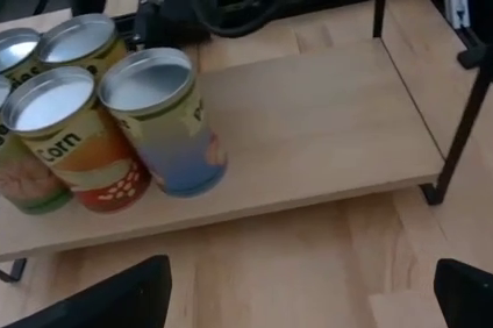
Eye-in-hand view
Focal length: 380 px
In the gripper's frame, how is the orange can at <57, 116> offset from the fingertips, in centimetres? Left by 16 centimetres, then up by 3 centimetres, then forward by 16 centimetres.
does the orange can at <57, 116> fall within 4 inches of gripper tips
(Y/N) N.
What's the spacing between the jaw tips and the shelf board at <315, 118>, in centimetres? Approximately 27 centimetres.
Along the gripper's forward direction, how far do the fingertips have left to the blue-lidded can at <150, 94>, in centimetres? Approximately 17 centimetres.
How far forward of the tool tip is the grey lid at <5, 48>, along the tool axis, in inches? Approximately 10 inches.
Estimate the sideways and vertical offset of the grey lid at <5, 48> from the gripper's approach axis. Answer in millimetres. Left by 243 millimetres, then up by 79 millimetres.
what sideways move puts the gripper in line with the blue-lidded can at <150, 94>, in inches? Left by 4 inches.
